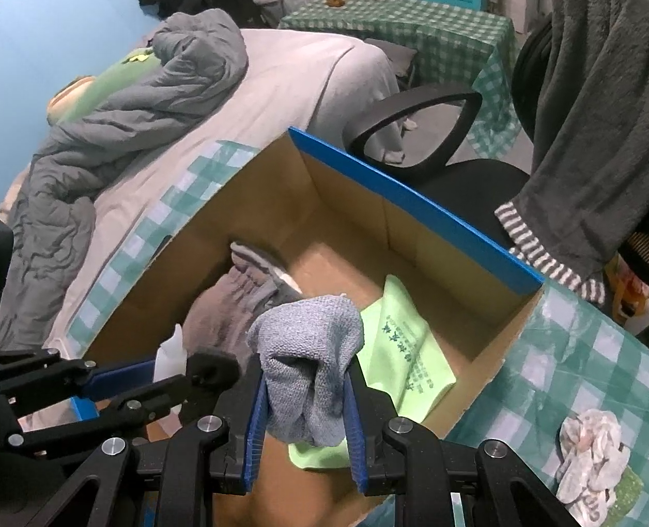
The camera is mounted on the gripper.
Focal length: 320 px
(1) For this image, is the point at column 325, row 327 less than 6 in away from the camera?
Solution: yes
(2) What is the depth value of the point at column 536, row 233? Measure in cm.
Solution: 48 cm from the camera.
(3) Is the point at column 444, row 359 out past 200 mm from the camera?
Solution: yes
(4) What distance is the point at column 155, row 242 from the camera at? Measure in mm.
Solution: 386 mm from the camera.
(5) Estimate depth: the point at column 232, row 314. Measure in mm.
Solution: About 258 mm.
